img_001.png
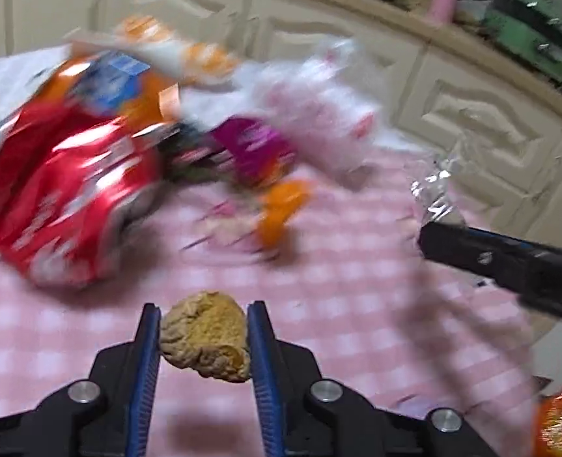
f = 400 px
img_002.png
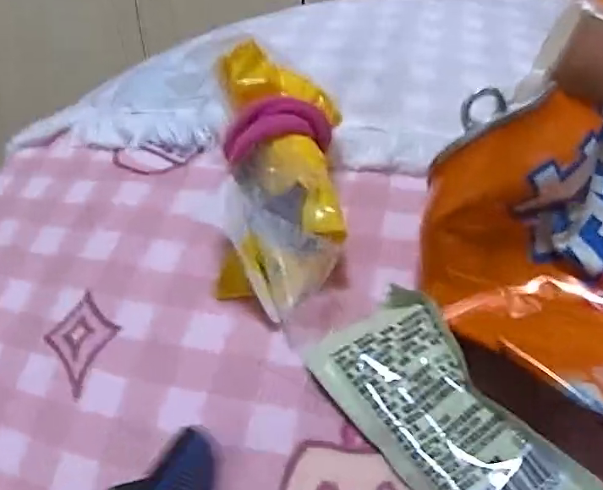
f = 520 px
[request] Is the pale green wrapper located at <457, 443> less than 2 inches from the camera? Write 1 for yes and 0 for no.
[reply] 0
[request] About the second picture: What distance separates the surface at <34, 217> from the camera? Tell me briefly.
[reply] That's 7.0 inches.
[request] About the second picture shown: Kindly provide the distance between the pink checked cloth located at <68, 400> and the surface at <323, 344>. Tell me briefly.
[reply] ~2.8 inches
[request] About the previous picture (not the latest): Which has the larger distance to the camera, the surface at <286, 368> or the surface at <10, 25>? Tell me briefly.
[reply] My answer is the surface at <10, 25>.
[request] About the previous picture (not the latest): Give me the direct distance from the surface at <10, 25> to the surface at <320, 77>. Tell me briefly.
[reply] Just about 47.7 inches.
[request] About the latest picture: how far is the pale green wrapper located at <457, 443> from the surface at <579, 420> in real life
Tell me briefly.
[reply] ~1.4 inches
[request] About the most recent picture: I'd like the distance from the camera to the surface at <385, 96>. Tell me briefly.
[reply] Approximately 8.3 inches.
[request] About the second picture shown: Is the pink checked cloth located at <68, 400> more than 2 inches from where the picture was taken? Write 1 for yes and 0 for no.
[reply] 1
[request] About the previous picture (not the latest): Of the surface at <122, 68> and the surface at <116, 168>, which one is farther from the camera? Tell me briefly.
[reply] That's the surface at <122, 68>.
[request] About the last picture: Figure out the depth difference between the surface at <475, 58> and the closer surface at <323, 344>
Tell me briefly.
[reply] Looks like 4.0 inches.
